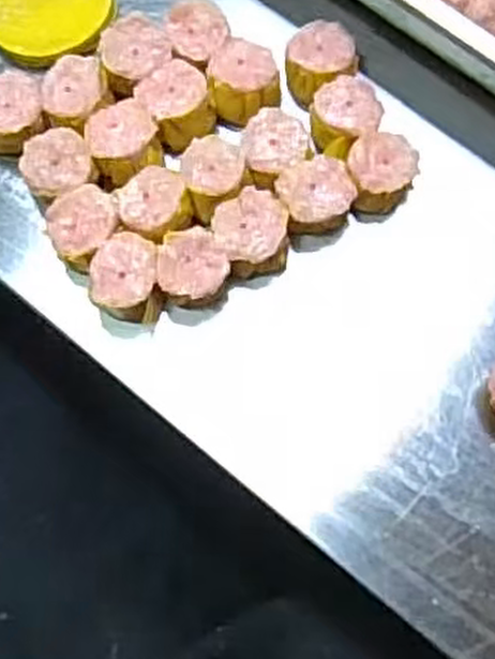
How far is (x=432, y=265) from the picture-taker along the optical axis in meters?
0.600

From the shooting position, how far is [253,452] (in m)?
0.577

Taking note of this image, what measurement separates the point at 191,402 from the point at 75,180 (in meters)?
0.199

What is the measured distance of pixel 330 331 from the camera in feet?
1.973

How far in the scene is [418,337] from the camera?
1.969 ft

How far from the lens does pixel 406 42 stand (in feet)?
1.526

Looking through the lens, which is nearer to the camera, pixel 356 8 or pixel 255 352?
pixel 356 8

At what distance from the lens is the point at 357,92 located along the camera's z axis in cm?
43.7

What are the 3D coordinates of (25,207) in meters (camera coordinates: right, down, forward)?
(-0.123, -0.068, 0.457)

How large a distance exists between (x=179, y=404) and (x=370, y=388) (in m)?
0.134

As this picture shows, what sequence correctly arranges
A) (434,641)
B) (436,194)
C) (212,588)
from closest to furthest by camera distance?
(434,641) < (212,588) < (436,194)

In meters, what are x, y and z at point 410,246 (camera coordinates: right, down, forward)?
(0.115, -0.059, 0.601)

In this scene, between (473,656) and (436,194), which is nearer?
(473,656)

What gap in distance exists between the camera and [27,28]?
1.530ft

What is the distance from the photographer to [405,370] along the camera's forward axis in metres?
0.601

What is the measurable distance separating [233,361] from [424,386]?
13.4 centimetres

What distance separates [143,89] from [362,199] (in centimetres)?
13.1

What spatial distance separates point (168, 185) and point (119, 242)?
0.126 feet

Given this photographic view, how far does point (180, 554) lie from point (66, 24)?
0.317 m

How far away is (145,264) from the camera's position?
0.413 m

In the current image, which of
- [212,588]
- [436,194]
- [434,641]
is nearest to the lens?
[434,641]

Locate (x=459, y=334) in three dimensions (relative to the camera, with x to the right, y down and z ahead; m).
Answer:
(0.145, 0.002, 0.595)

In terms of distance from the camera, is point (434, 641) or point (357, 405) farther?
point (357, 405)
